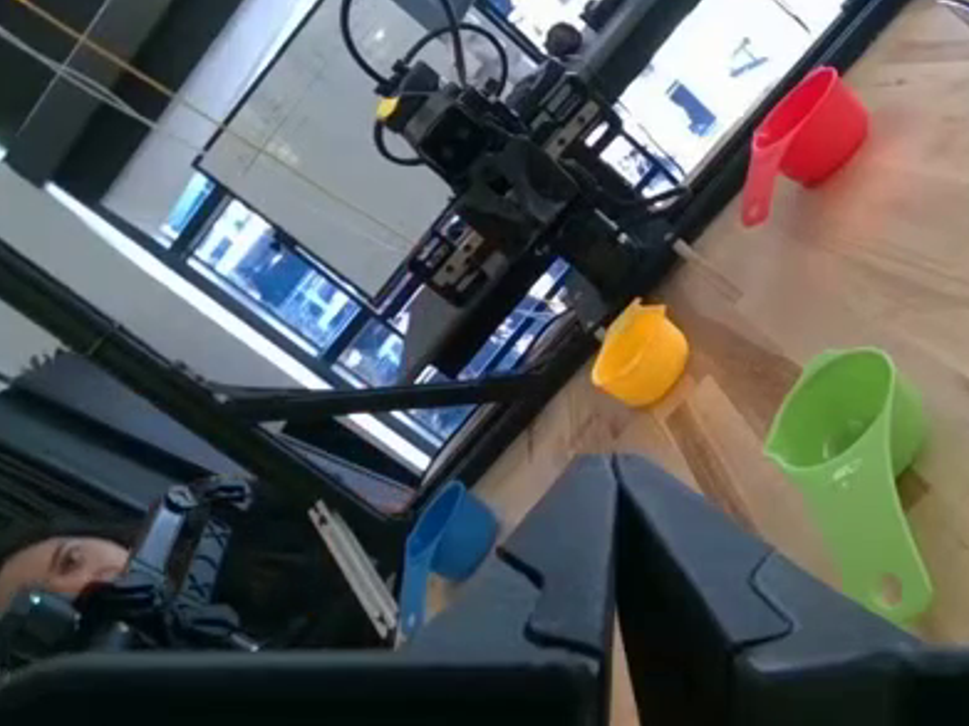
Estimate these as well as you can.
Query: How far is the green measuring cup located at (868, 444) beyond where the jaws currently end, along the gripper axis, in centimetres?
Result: 19 centimetres or so.
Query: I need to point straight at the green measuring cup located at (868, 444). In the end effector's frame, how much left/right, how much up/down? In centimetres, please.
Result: Go 12 centimetres right and 9 centimetres down.
